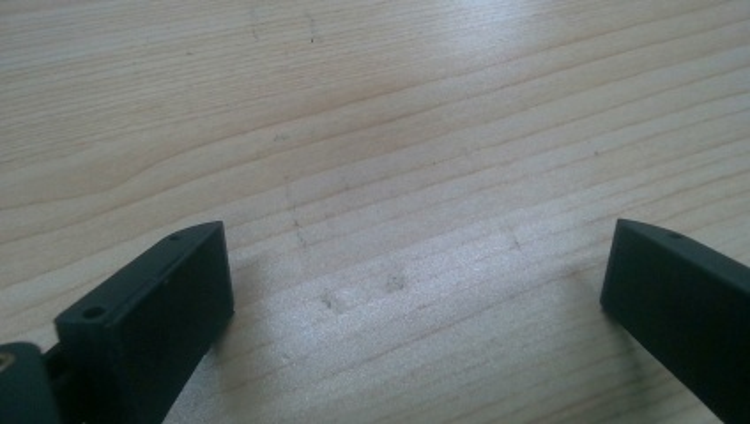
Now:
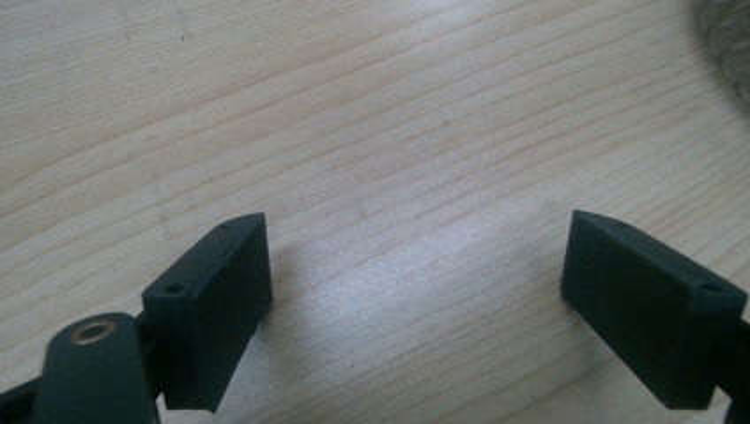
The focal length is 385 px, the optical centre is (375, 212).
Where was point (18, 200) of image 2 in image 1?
[142, 189]
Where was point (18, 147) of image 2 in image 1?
[143, 134]
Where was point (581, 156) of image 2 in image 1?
[744, 201]
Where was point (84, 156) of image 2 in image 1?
[210, 150]
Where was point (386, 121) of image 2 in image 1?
[531, 144]
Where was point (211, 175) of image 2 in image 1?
[347, 183]
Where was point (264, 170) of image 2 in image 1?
[404, 183]
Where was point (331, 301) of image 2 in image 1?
[485, 334]
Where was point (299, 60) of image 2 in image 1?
[435, 74]
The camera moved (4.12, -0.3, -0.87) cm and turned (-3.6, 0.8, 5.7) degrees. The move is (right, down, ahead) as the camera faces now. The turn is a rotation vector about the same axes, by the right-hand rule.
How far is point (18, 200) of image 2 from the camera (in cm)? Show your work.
In image 1: (142, 189)
Lens distortion: small
Corrected for the turn = (142, 189) rotated by (3.6, -0.8, -5.7) degrees = (131, 188)
Parallax in x = 131 - 18 = 113 px
Pixels from centre = 131 - 375 = -244 px
Depth = (focal length * move right - pixels from centre * move ahead) / parallax = (385 * 4.12 - (-244) * (-0.87)) / 113 = (1586.2 - 212.28) / 113 = 1373.92 / 113 = 12.2 cm
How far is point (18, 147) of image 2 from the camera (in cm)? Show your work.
In image 1: (143, 134)
Lens distortion: small
Corrected for the turn = (143, 134) rotated by (3.6, -0.8, -5.7) degrees = (125, 132)
Parallax in x = 125 - 18 = 107 px
Pixels from centre = 125 - 375 = -250 px
Depth = (focal length * move right - pixels from centre * move ahead) / parallax = (385 * 4.12 - (-250) * (-0.87)) / 107 = (1586.2 - 217.5) / 107 = 1368.7 / 107 = 12.8 cm
